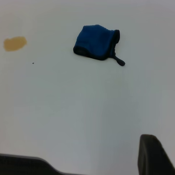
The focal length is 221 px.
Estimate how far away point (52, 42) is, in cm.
64.1
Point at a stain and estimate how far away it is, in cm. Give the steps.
Pixel: (15, 43)
Endpoints: (3, 46), (26, 41)
Span in the image = √((26 - 3)² + (46 - 41)²) = 24 px
Physical span ≈ 6.5 cm
Distance = focal length × physical span / span in the image = 221 × 6.5 / 24 = 59.9 cm
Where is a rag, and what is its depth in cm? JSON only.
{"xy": [96, 46], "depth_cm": 61.7}
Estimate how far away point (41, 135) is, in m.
0.49
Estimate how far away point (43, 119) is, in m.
0.51
